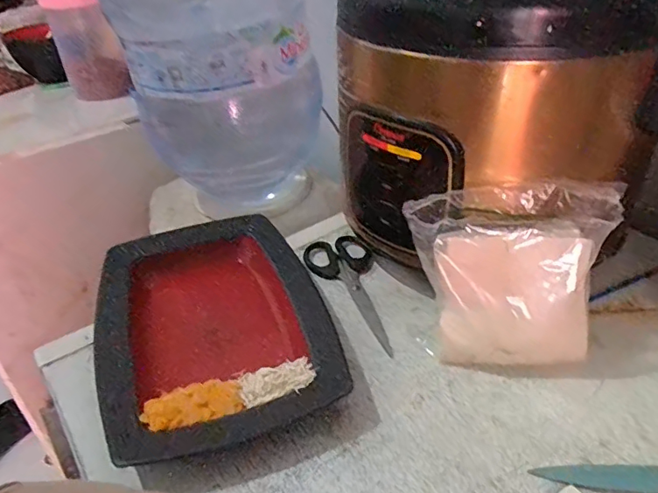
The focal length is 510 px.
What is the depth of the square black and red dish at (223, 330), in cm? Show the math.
Endpoints: (94, 373), (333, 318)
Physical size ≈ 20.1 cm
Size in the image = √((333 - 94)² + (373 - 318)²) = 245 px
Depth = focal length · physical size / size in the image = 510 · 20.1 / 245 = 41.8 cm
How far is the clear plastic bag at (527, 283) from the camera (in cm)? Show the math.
Endpoints: (403, 213), (622, 213)
Physical size ≈ 15.5 cm
Size in the image = 622 - 403 = 219 px
Depth = focal length · physical size / size in the image = 510 · 15.5 / 219 = 36.1 cm
